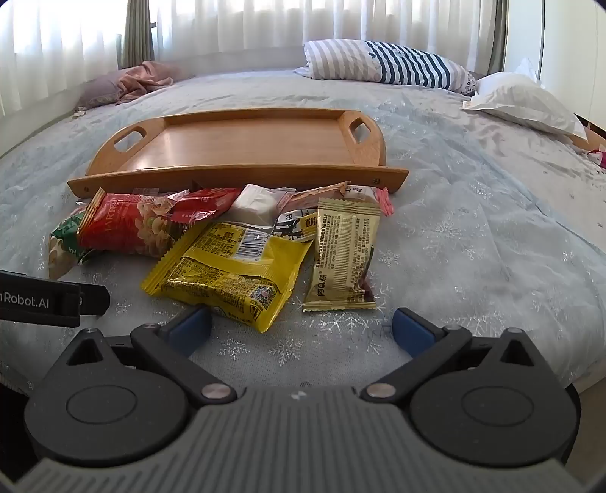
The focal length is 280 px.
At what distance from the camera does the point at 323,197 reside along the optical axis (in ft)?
0.675

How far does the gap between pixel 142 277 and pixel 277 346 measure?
0.339ft

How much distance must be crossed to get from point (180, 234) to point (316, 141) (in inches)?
9.63

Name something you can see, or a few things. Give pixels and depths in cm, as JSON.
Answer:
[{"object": "white pillow", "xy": [522, 102], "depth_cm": 66.1}, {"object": "empty wooden tray", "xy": [246, 144], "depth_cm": 34.7}, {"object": "beige bar", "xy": [347, 254], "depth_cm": 16.4}, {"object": "yellow packet", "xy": [235, 269], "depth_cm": 15.8}, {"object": "red bag", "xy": [128, 224], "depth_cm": 16.2}, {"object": "striped pillow", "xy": [386, 64], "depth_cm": 107.8}]

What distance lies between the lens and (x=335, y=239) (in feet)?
0.558

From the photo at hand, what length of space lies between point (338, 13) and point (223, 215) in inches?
67.22

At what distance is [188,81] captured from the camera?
47.44 inches

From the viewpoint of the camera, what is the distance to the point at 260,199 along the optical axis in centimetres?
21.3

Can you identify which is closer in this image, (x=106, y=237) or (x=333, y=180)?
(x=106, y=237)

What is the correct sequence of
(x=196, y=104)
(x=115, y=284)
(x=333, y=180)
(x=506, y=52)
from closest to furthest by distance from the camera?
(x=115, y=284), (x=333, y=180), (x=196, y=104), (x=506, y=52)

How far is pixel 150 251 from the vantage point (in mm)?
171

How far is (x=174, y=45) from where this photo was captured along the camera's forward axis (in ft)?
4.461

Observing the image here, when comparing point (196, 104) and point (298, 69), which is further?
point (298, 69)

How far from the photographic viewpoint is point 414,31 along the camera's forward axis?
1274mm

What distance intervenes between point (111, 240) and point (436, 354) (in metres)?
0.191

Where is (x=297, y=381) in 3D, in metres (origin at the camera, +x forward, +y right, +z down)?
(0.121, -0.001, 0.065)

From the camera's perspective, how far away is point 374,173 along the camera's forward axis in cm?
25.3

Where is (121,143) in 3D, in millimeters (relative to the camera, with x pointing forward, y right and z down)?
(349, -271, -150)
